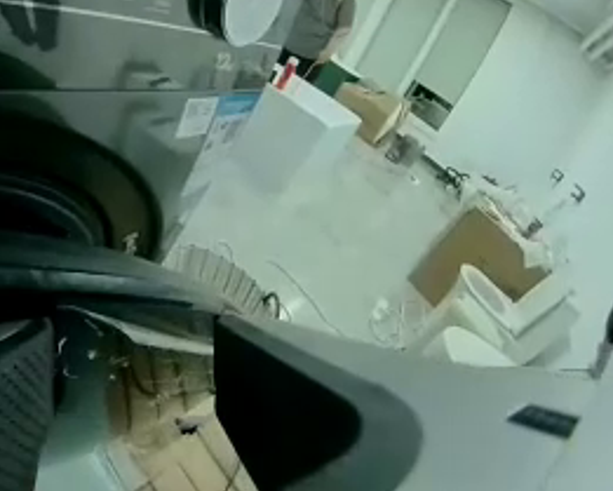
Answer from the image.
(1) How far back from the lens is the spot at (428, 90) (meters)? Roughly is fine. Digits only.
Solution: 6.2
(2) Is the distance from the camera to the spot at (5, 109) greater than the distance to the spot at (433, 257)?
Solution: Nope.
(3) I'd like to know the distance between the spot at (233, 290) and the spot at (428, 90). Give it in meters. Roughly is fine. Digits only.
Solution: 6.2
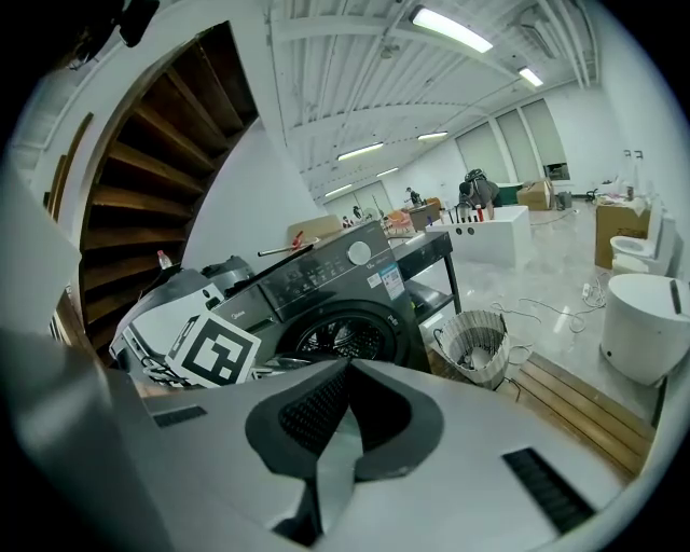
(4) How far back from the lens is the spot at (466, 293) (meters)? Roughly is fine. Digits only.
Solution: 1.8
(5) Is the distance from the camera to the spot at (322, 345) greater than the distance to the spot at (375, 307)?
Solution: Yep.
(6) I'd like to know the distance between the spot at (336, 261) and the spot at (258, 222). Give it in meters. Roughly is fine. Digits only.
Solution: 1.7
